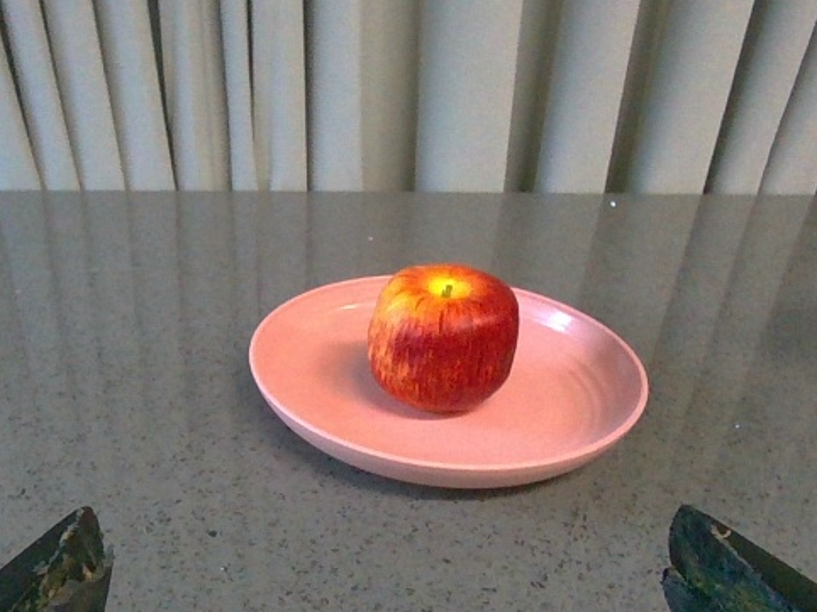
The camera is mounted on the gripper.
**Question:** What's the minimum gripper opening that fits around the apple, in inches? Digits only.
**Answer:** 2.6

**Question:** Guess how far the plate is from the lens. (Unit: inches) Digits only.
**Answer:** 13.5

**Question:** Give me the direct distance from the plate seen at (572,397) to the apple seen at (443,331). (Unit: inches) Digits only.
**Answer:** 3.7

